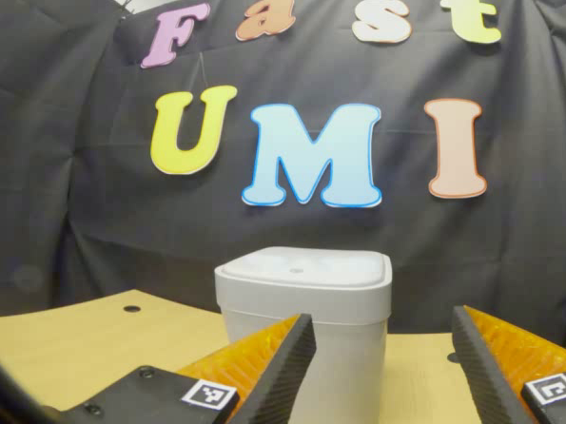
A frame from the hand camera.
> Work out which of point x=438, y=346 and point x=322, y=299 is closer to the camera. Reply in plain English.
Point x=322, y=299 is closer to the camera.
> Work out which of point x=171, y=80 and the bin at pixel x=341, y=362 is closer to the camera. Reply in plain English.
The bin at pixel x=341, y=362 is closer to the camera.
> Work out which of point x=423, y=365 and point x=213, y=175 is closer to the camera. Reply in plain English.
Point x=423, y=365 is closer to the camera.
